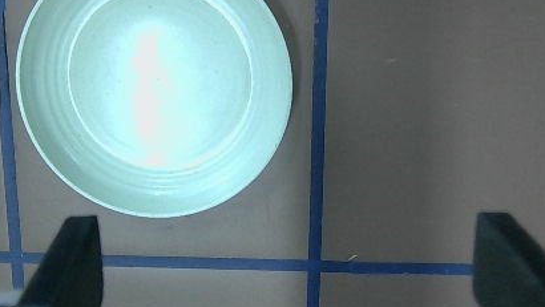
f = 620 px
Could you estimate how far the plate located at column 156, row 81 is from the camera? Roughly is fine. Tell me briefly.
Somewhere near 455 millimetres.
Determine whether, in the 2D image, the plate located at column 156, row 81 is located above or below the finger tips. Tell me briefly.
The plate located at column 156, row 81 appears above the finger tips in the 2D image.
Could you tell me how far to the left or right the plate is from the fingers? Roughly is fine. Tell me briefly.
Around 81 millimetres to the left.
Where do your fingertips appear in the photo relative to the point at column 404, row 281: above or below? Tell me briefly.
The fingertips appear above the point at column 404, row 281 in the photo.
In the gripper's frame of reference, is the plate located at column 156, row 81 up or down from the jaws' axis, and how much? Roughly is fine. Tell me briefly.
You'd move 26 millimetres down.
